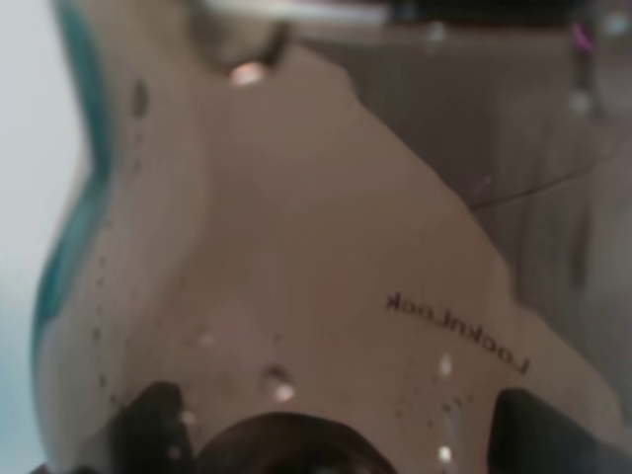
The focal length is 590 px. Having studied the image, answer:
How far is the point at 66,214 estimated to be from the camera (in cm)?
28.8

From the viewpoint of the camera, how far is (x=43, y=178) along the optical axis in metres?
0.288

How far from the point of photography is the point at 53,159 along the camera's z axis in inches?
11.56

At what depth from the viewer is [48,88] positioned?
30.2 centimetres

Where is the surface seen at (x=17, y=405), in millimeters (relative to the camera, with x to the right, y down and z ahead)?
(-126, 70, 256)

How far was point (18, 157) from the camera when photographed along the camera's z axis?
0.285 meters

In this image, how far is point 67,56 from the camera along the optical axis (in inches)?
12.15

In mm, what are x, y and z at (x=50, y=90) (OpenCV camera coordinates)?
(-132, -76, 303)

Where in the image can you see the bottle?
(296, 256)

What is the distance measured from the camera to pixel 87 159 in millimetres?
301

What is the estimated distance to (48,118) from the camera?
0.298 metres
